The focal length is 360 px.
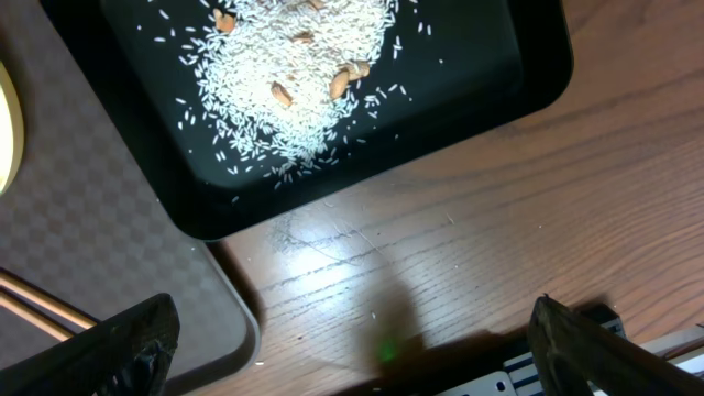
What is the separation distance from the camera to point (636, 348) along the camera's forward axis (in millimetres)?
68

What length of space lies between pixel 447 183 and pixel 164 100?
0.216 metres

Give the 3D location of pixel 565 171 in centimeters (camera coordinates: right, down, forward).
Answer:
(16.9, -2.0, 27.6)

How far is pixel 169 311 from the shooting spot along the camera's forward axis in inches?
3.58

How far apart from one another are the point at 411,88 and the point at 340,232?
122mm

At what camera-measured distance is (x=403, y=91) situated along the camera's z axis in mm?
253

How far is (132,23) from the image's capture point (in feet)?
0.775

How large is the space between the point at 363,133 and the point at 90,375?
0.220 m

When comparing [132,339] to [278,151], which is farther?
[278,151]

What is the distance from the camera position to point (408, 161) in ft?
0.758

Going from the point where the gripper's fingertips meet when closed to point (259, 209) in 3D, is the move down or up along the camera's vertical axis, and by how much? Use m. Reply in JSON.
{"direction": "up", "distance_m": 0.025}

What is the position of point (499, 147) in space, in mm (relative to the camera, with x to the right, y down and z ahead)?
(114, -37, 269)

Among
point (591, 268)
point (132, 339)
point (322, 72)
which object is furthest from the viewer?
point (591, 268)

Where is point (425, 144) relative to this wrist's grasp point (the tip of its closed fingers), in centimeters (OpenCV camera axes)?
(5.3, -7.1, 15.1)

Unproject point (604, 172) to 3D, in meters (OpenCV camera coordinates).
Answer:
(0.200, -0.019, 0.277)

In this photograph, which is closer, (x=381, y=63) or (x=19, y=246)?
(x=381, y=63)

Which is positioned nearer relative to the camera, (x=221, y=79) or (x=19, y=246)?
(x=221, y=79)

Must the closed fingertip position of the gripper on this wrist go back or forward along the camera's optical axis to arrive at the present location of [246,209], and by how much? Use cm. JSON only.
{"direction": "forward", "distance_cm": 17.4}

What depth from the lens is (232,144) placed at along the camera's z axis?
262mm

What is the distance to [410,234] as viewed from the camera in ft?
0.949

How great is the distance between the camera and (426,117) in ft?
0.848

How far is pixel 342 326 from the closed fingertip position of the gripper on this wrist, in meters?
0.234

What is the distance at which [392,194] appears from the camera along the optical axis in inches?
10.96

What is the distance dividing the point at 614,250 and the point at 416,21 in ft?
0.819

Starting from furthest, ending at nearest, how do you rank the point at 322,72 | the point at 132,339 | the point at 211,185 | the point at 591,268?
the point at 591,268, the point at 211,185, the point at 322,72, the point at 132,339

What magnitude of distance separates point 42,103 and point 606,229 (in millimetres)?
442

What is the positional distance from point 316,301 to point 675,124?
31.3cm
